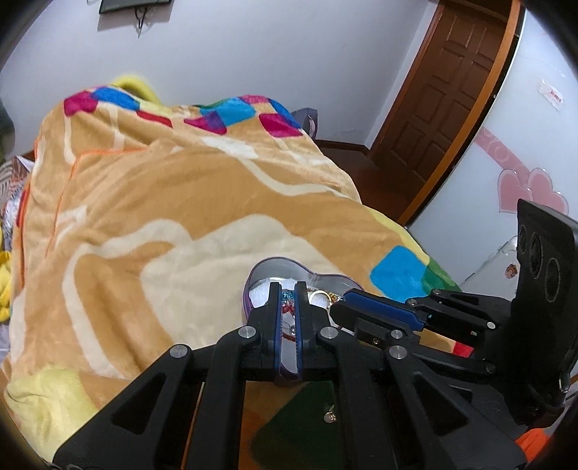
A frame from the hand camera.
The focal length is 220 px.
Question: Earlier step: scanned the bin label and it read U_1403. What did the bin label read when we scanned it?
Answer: The bin label read U_1403.

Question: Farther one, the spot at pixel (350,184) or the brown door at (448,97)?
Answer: The farther one is the brown door at (448,97).

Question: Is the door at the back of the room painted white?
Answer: No, the door is dark brown.

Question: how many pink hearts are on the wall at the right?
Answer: Two hearts

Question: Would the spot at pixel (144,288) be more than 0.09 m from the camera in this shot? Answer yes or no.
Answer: Yes.

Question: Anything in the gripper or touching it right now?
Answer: The gripper is at a small open container with a whitish interior and small items inside, but I can't tell if it's actually gripping it.

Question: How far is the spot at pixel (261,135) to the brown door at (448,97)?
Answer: Estimated: 1.646 m.

